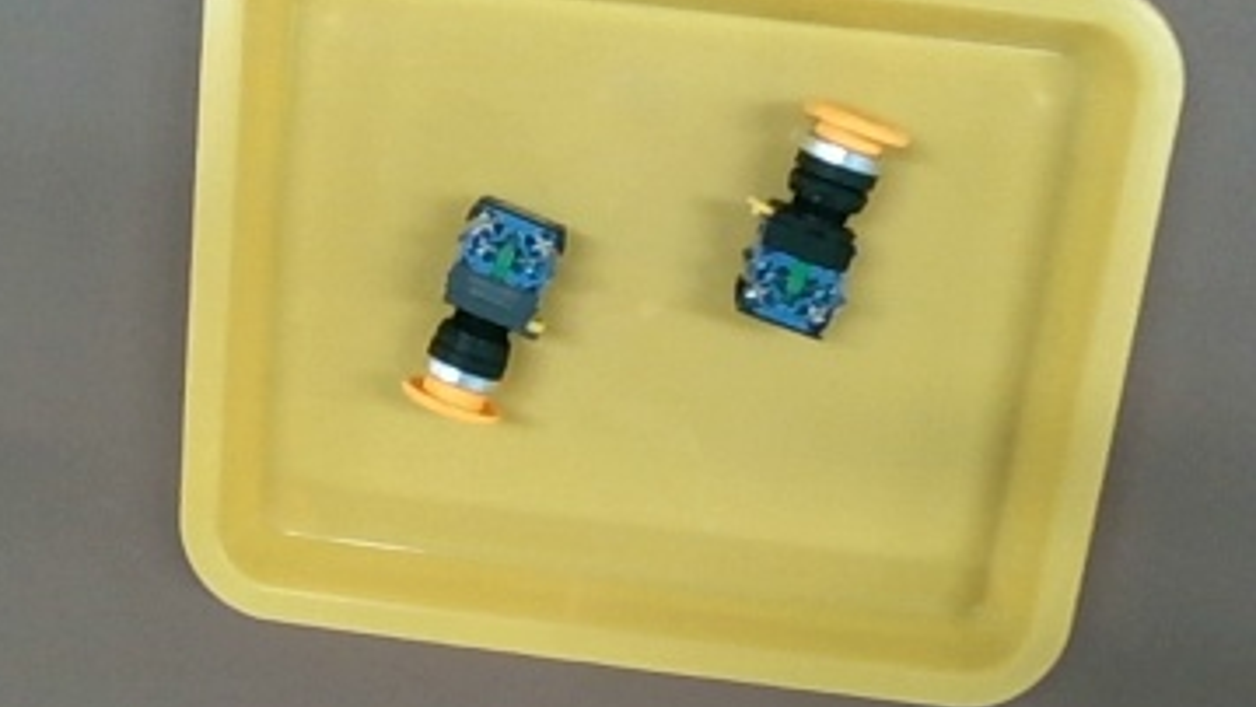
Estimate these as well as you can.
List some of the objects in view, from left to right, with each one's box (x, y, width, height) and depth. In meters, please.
- small toy figure: [402, 196, 165, 228], 0.478 m
- small toy figure: [735, 102, 175, 238], 0.470 m

